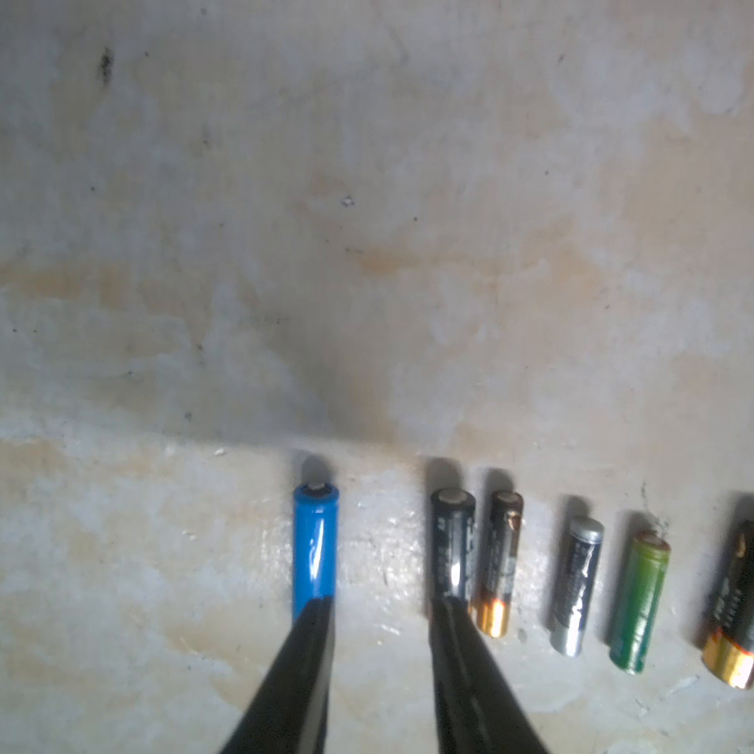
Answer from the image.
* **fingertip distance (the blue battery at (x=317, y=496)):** 41 millimeters
